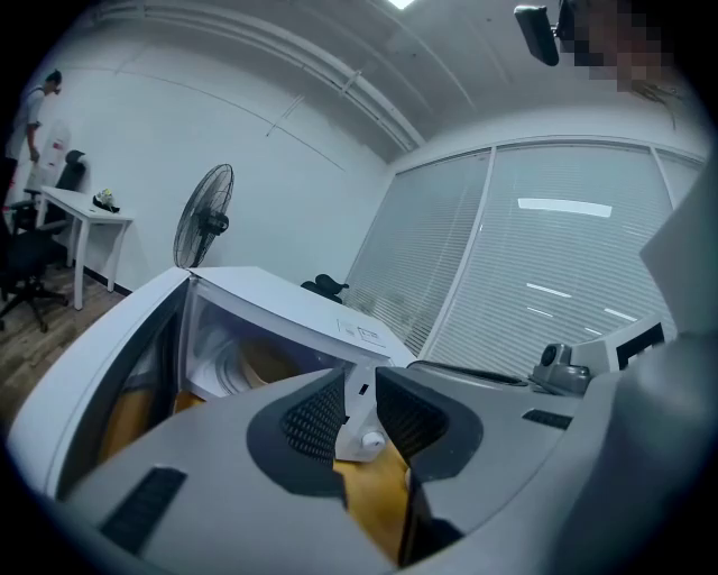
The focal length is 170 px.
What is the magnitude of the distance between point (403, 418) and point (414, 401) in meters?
0.017

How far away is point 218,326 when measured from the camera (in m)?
0.337

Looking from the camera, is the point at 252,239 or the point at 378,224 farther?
the point at 378,224

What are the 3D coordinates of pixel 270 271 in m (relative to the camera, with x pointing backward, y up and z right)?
(-1.476, 0.140, -0.834)

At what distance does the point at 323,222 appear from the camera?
161.1 cm

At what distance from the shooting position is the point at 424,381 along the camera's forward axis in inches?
2.96

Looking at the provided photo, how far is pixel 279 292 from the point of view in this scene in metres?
0.327

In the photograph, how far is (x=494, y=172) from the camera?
0.794 meters

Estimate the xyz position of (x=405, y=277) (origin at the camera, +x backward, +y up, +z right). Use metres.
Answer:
(-1.150, 0.057, 0.317)

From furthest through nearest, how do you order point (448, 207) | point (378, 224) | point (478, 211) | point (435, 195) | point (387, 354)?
point (378, 224) > point (435, 195) > point (448, 207) > point (478, 211) > point (387, 354)

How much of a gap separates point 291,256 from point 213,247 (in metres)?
0.710

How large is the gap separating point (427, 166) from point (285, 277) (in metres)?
1.724

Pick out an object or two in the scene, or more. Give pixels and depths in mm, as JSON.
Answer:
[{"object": "container", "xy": [230, 365], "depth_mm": 301}]

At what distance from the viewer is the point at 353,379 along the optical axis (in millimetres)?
258

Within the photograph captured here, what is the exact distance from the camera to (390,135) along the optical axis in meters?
1.483

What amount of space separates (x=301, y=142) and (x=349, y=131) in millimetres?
607

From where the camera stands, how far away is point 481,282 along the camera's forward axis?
732 millimetres
